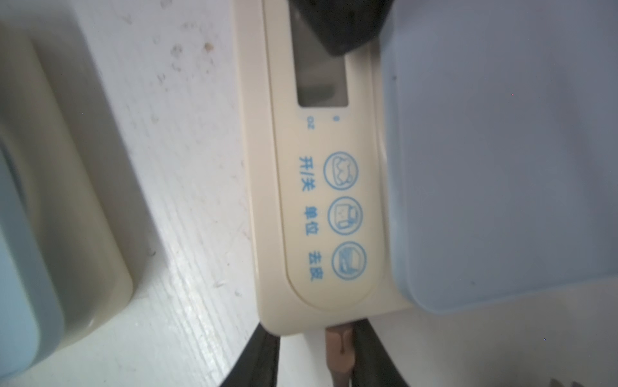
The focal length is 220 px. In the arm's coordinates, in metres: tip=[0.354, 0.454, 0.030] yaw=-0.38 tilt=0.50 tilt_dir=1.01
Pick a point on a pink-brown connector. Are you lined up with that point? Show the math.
Pink-brown connector: pixel (339, 349)
Spot straight below the gripper: (312, 316)
Error right in the image ≈ 0.008 m
Error up in the image ≈ -0.001 m
Image right, in the arm's axes = (cos(yaw), sin(yaw)) = (cos(-0.38), sin(-0.38)) = (0.929, -0.371)
Image up, in the arm's axes = (-sin(yaw), cos(yaw)) = (0.371, 0.929)
Move = error right × image right + error up × image up = 0.008 × (0.929, -0.371) + (-0.001) × (0.371, 0.929) = (0.007, -0.004) m
Goal = tip + move = (0.354, 0.454) + (0.007, -0.004) = (0.361, 0.450) m
Length of the move = √(0.007² + (-0.004)²) = 0.008 m
Lined up (within 0.02 m)? 0.008 < 0.02, so yes
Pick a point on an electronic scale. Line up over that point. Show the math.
Electronic scale: pixel (334, 217)
Spot straight below the gripper: (312, 316)
Error right in the image ≈ 0.004 m
Error up in the image ≈ 0.043 m
Image right, in the arm's axes = (cos(yaw), sin(yaw)) = (cos(-0.38), sin(-0.38)) = (0.929, -0.371)
Image up, in the arm's axes = (-sin(yaw), cos(yaw)) = (0.371, 0.929)
Move = error right × image right + error up × image up = 0.004 × (0.929, -0.371) + 0.043 × (0.371, 0.929) = (0.020, 0.038) m
Goal = tip + move = (0.354, 0.454) + (0.020, 0.038) = (0.374, 0.492) m
Length of the move = √(0.020² + 0.038²) = 0.043 m
Lined up already (within 0.02 m)? 0.043 ≥ 0.02, so no
